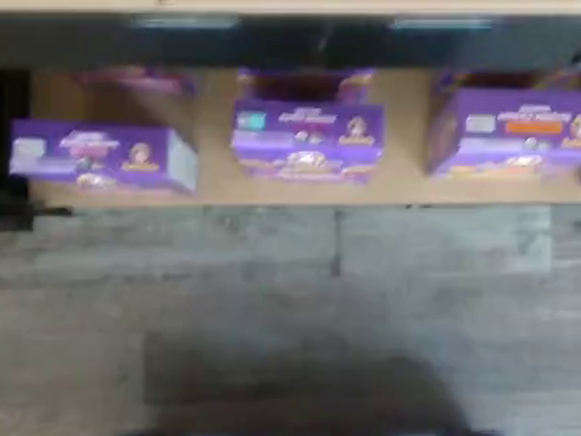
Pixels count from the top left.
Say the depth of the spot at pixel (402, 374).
98.1 centimeters from the camera.

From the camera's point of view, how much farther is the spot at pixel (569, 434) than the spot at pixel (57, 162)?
23.4 centimeters more distance.

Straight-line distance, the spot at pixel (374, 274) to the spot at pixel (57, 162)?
That's roughly 42.7 centimeters.

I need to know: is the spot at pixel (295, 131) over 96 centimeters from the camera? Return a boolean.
False

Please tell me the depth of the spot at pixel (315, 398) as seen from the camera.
About 98.3 centimeters from the camera.

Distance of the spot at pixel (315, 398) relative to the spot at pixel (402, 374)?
Just about 11.2 centimeters.

